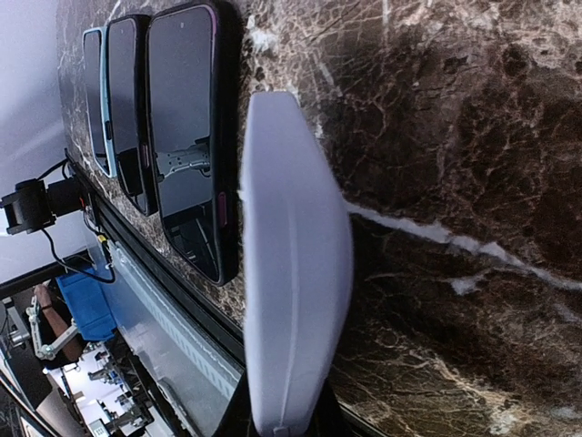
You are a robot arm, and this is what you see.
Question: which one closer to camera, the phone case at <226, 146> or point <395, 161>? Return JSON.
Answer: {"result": "point <395, 161>"}

